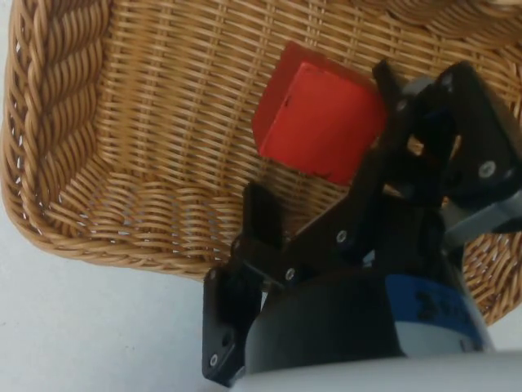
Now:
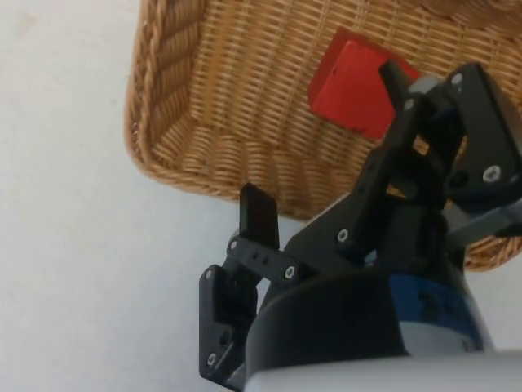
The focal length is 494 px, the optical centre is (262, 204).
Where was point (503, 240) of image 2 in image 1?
[499, 289]
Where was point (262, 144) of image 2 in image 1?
[198, 191]
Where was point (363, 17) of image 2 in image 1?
[317, 29]
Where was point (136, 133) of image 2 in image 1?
[20, 194]
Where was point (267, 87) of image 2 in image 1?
[199, 120]
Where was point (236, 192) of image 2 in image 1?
[167, 260]
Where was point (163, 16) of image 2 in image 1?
[44, 35]
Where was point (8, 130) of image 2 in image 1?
out of view
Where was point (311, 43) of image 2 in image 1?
[253, 63]
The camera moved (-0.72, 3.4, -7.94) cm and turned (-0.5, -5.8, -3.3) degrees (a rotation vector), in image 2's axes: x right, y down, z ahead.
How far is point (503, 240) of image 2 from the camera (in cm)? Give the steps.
Match in image 1: (499, 289)
Lens distortion: small
With the camera's turn undone = (499, 289) rotated by (0.5, 5.8, 3.3) degrees = (558, 305)
Parallax in y = 305 - 240 = 65 px
Pixels from centre = 305 - 204 = 101 px
Depth = (focal length * move down - pixels from centre * move ahead) / parallax = (494 * 3.4 - 101 * (-7.94)) / 65 = (1679.6 - (-801.94)) / 65 = 2481.54 / 65 = 38.2 cm
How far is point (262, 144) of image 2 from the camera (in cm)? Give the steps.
Match in image 1: (198, 191)
Lens distortion: small
With the camera's turn undone = (198, 191) rotated by (0.5, 5.8, 3.3) degrees = (249, 185)
Parallax in y = 185 - 144 = 41 px
Pixels from centre = 185 - 204 = -19 px
Depth = (focal length * move down - pixels from centre * move ahead) / parallax = (494 * 3.4 - (-19) * (-7.94)) / 41 = (1679.6 - 150.86) / 41 = 1528.74 / 41 = 37.3 cm
